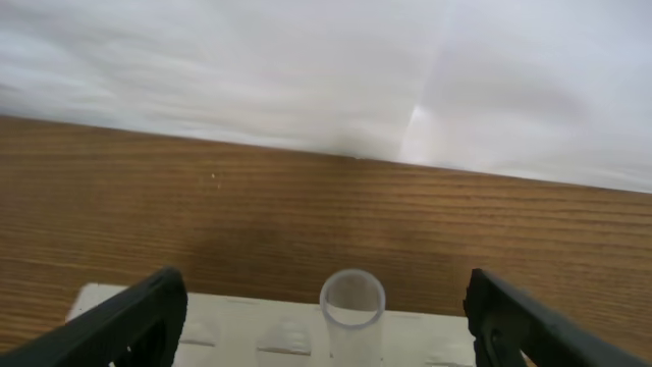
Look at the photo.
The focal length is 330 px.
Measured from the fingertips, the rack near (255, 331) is 4.9 inches away.
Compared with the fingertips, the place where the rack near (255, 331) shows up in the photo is lower.
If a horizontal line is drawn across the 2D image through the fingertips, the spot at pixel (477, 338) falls below it.
